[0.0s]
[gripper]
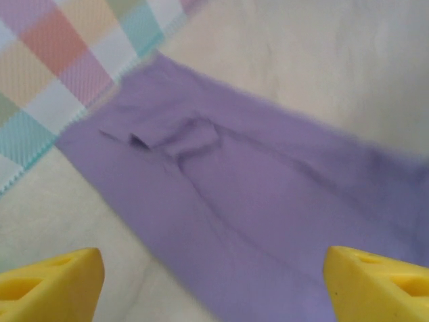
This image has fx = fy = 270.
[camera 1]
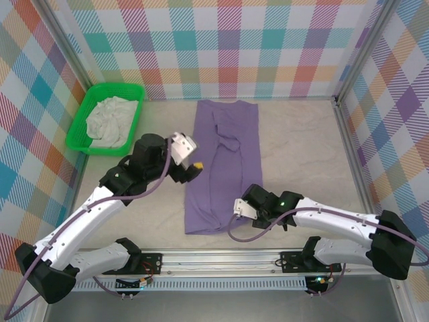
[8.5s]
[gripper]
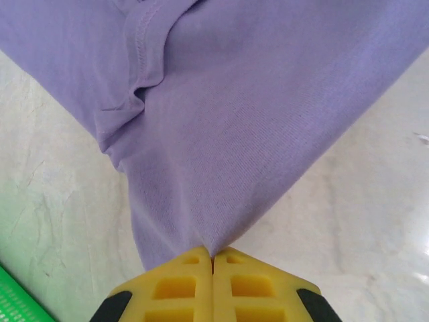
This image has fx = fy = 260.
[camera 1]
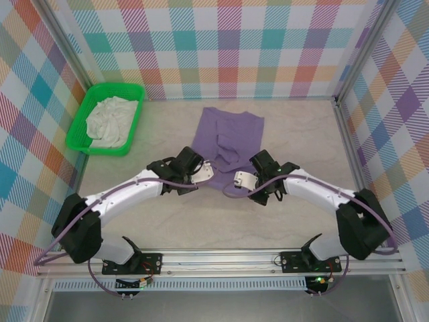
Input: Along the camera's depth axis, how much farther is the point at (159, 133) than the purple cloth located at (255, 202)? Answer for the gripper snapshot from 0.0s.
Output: 104 millimetres
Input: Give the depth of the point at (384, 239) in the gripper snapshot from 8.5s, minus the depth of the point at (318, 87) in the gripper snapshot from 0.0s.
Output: -287 millimetres
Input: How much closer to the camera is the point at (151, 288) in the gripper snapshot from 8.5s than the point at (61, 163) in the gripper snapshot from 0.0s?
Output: 433 millimetres
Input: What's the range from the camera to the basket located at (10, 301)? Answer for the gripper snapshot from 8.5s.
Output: 322 millimetres
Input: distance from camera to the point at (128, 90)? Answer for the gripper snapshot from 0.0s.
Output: 557 millimetres
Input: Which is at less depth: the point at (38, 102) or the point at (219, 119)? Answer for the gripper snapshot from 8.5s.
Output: the point at (219, 119)
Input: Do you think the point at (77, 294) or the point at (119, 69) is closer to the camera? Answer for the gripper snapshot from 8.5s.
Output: the point at (119, 69)
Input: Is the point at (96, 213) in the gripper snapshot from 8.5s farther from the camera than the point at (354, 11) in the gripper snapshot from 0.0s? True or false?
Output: false
